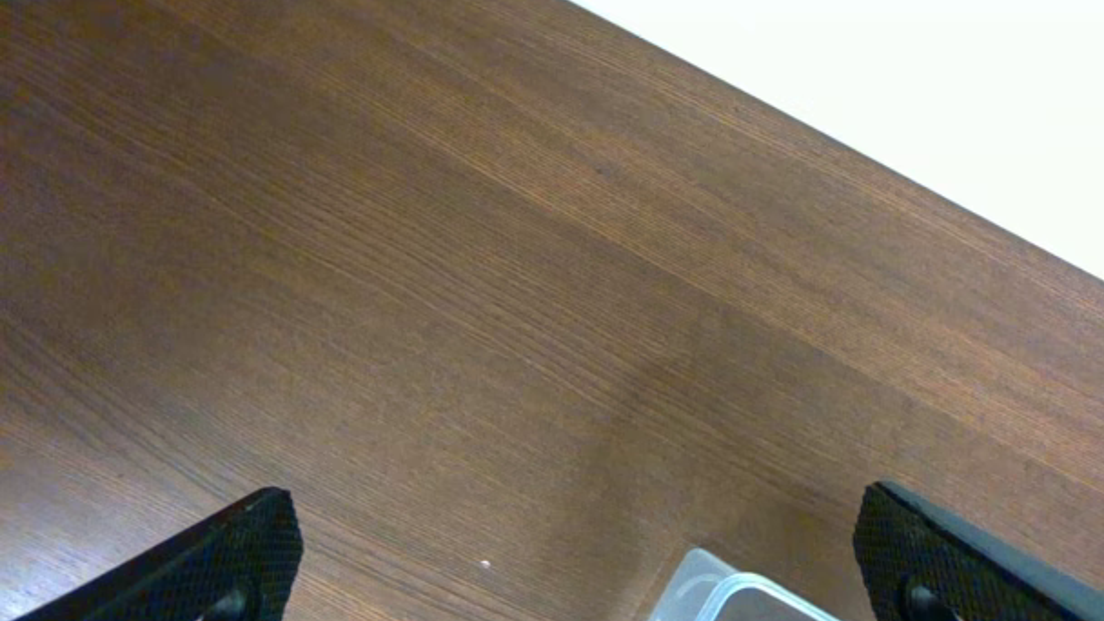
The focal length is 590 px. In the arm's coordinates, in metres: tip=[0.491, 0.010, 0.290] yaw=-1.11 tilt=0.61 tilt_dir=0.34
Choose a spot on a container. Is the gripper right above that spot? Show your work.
Container: pixel (719, 600)
Spot straight below the gripper: (541, 426)
Gap right in the picture ≈ 0.087 m
Gap up in the picture ≈ -0.078 m
Picture right, in the arm's axes = (cos(yaw), sin(yaw)) = (cos(-1.11), sin(-1.11)) = (0.445, -0.896)
Picture up, in the arm's axes = (-sin(yaw), cos(yaw)) = (0.896, 0.445)
Move = gap right × picture right + gap up × picture up = 0.087 × (0.445, -0.896) + (-0.078) × (0.896, 0.445) = (-0.031, -0.113) m
Target = tip + move = (0.491, 0.010) + (-0.031, -0.113) = (0.460, -0.103) m
Length of the move = √((-0.031)² + (-0.113)²) = 0.117 m
Lined up (within 0.02 m)? 0.117 ≥ 0.02, so no
